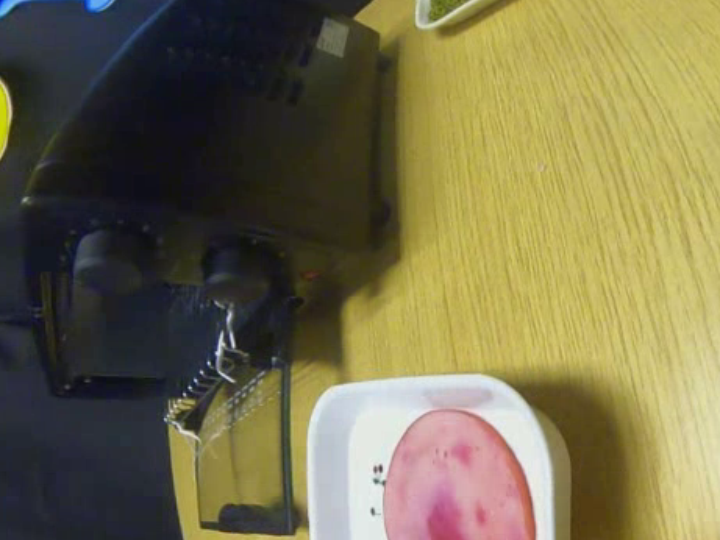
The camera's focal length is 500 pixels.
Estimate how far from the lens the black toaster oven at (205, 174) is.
22.6 centimetres.
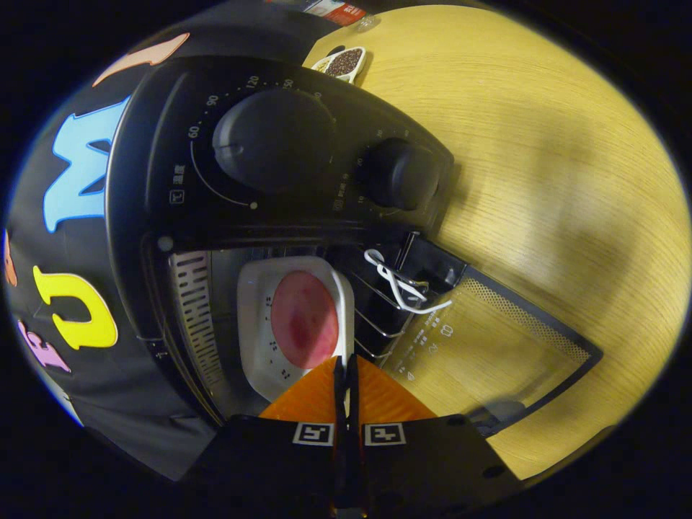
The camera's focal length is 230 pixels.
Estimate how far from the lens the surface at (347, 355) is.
12.8 centimetres.
